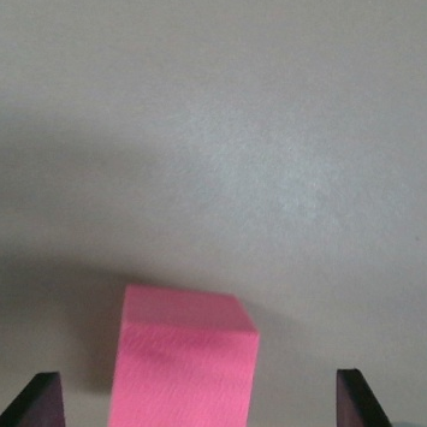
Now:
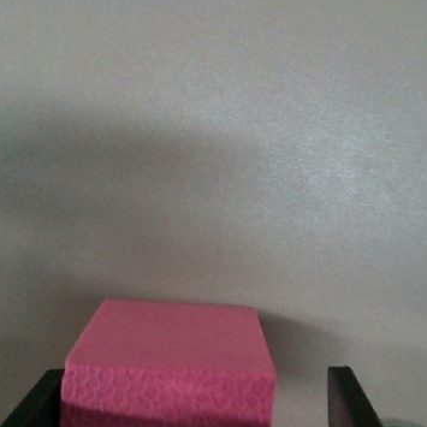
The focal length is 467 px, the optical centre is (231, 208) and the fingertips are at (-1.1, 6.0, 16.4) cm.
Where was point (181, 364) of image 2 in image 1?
[198, 327]
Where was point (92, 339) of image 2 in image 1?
[135, 309]
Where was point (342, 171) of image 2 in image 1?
[306, 202]
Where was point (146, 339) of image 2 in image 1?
[169, 311]
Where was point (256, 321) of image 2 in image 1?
[242, 306]
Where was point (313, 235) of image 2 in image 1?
[283, 246]
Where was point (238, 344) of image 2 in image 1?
[233, 318]
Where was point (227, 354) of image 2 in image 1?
[227, 323]
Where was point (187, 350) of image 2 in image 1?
[198, 319]
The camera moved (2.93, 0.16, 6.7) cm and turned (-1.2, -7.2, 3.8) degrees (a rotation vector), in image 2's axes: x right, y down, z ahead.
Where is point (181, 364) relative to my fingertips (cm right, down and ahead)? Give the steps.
Match in image 1: (198, 327)
Lens distortion: small
Without the rotation = (198, 327) rotated by (1.2, 7.2, -3.8) degrees = (264, 317)
Shift in x = 264 - 181 = 83 px
Pixels from centre = 264 - 231 = 33 px
Depth = (focal length * move right - pixels from centre * move ahead) / shift = (467 * 2.93 - 33 * 6.7) / 83 = (1368.31 - 221.1) / 83 = 1147.21 / 83 = 13.8 cm
Right of the camera = (x - centre x) * depth / focal length = (181 - 231) * 13.8 / 467 = -1.5 cm
Down from the camera = (y - centre y) * depth / focal length = (364 - 208) * 13.8 / 467 = 4.6 cm
From the fingertips = (right, down, depth) - fingertips = (-1.5, 4.6, 13.8) - (-1.1, 6.0, 16.4) = (-0.4, -1.4, -2.6) cm
Would the fingertips close on that exact spot? maybe
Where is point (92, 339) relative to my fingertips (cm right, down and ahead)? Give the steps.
Match in image 1: (135, 309)
Lens distortion: small
Without the rotation = (135, 309) rotated by (1.2, 7.2, -3.8) degrees = (202, 301)
Shift in x = 202 - 92 = 110 px
Pixels from centre = 202 - 231 = -29 px
Depth = (focal length * move right - pixels from centre * move ahead) / shift = (467 * 2.93 - (-29) * 6.7) / 110 = (1368.31 - (-194.3)) / 110 = 1562.61 / 110 = 14.2 cm
Right of the camera = (x - centre x) * depth / focal length = (92 - 231) * 14.2 / 467 = -4.2 cm
Down from the camera = (y - centre y) * depth / focal length = (339 - 208) * 14.2 / 467 = 4.0 cm
From the fingertips = (right, down, depth) - fingertips = (-4.2, 4.0, 14.2) - (-1.1, 6.0, 16.4) = (-3.1, -2.0, -2.2) cm
Would the fingertips close on that exact spot? no
